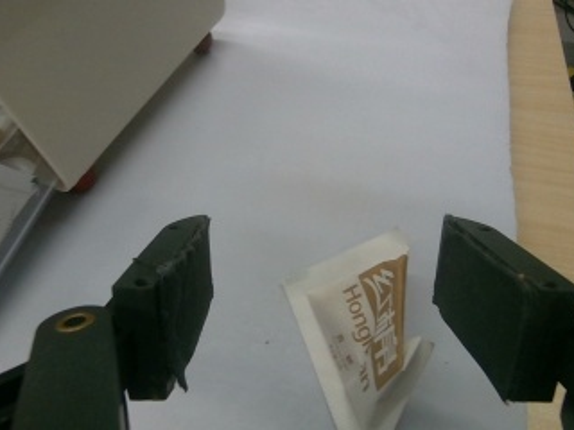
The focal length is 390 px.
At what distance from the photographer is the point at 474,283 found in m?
0.08

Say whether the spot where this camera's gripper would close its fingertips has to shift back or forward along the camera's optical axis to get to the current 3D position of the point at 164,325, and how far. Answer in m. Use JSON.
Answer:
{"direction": "back", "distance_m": 0.043}

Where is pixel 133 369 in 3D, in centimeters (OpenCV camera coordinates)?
(-2.8, 2.8, 7.1)

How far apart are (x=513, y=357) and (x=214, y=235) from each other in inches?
4.90

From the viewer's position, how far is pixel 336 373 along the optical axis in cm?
13.3

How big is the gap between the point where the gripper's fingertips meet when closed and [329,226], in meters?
0.06

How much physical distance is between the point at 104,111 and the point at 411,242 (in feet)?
0.48

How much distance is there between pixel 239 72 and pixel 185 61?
1.50 inches

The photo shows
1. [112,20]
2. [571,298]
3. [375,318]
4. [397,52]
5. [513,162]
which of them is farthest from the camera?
[397,52]

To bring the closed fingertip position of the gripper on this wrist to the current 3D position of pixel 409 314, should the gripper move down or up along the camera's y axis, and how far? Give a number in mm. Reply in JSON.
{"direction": "down", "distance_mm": 31}

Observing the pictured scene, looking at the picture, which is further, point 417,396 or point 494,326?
point 417,396

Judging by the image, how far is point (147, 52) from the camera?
0.622 ft

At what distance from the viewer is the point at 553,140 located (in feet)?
0.69

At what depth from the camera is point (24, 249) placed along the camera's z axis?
0.17 m

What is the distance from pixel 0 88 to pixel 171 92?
110 mm

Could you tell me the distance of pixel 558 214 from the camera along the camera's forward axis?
0.18 metres

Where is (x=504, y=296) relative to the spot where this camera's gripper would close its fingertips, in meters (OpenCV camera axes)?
(0.032, 0.009, -0.039)

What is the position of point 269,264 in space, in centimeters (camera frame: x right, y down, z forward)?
(-0.7, 2.0, 16.0)

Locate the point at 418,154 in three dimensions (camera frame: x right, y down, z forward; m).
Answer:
(0.064, -0.029, 0.190)

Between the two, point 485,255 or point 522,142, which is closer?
point 485,255

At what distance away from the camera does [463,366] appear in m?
0.13

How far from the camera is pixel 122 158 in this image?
0.20 meters

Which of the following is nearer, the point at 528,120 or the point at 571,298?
the point at 571,298

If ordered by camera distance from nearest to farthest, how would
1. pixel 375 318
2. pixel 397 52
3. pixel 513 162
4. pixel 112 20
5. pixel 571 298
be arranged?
pixel 571 298, pixel 375 318, pixel 112 20, pixel 513 162, pixel 397 52

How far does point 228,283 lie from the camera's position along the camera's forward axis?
6.16 inches

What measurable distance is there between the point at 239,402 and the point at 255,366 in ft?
0.04

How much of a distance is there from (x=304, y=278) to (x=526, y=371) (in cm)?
9.1
